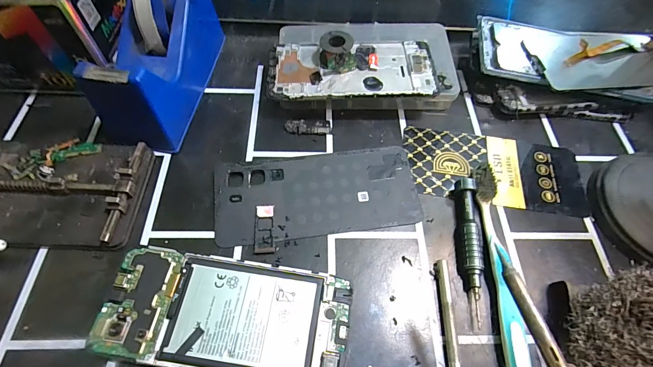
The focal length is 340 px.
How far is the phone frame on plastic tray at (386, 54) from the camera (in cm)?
33.3
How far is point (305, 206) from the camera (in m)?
0.278
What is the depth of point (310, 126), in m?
0.314
